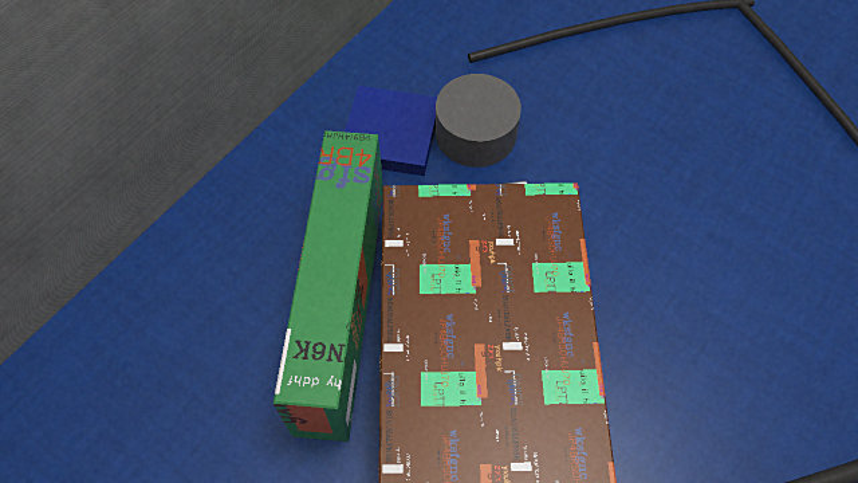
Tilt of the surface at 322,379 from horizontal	0 degrees
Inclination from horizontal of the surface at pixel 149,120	90 degrees
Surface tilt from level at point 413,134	0 degrees
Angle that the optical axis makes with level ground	61 degrees
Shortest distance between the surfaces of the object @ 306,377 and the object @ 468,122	40 mm
